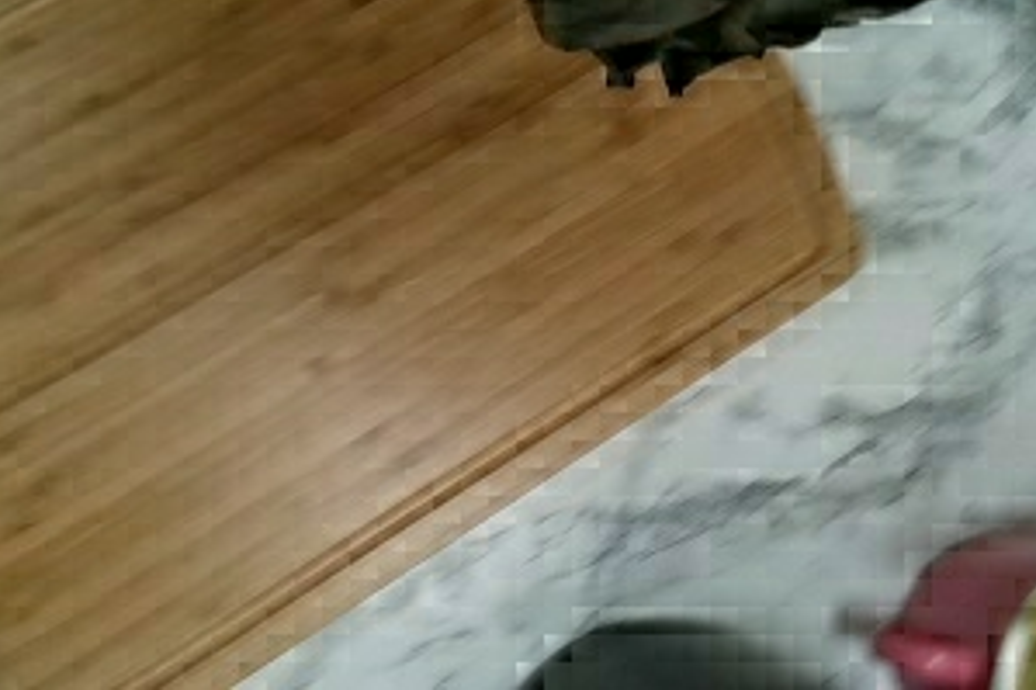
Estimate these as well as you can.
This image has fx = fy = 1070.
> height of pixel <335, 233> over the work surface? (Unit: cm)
Approx. 1.5 cm.
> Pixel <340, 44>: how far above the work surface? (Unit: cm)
Approx. 1.5 cm.
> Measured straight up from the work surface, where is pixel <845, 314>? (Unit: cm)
Approx. 0.0 cm.
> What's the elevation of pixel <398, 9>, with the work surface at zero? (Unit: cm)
Approx. 1.6 cm.
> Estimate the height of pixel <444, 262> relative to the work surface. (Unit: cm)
Approx. 1.5 cm.
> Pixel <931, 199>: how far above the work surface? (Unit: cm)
Approx. 0.0 cm.
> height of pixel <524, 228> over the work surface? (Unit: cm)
Approx. 1.6 cm.
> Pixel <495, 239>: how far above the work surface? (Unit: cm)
Approx. 1.6 cm.
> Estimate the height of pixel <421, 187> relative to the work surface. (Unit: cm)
Approx. 1.6 cm.
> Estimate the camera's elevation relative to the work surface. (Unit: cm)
Approx. 44.9 cm.
